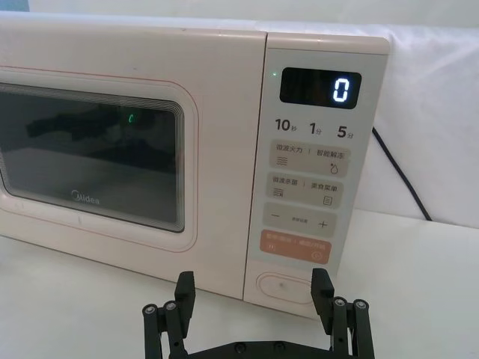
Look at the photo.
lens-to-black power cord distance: 48.1 cm
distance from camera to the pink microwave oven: 23.7 cm
